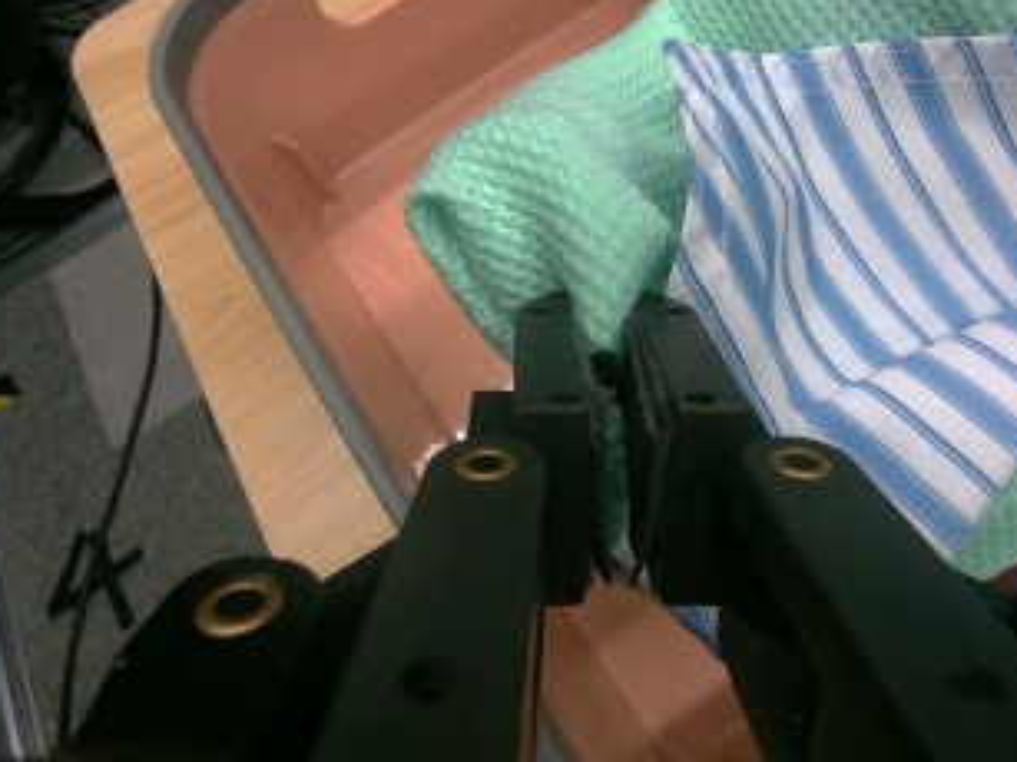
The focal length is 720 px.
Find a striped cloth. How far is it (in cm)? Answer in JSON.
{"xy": [962, 273], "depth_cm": 10.8}
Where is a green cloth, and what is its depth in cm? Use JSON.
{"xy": [548, 197], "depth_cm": 9.3}
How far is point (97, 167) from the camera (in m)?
1.242
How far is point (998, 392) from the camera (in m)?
0.096
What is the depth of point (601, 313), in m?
0.095
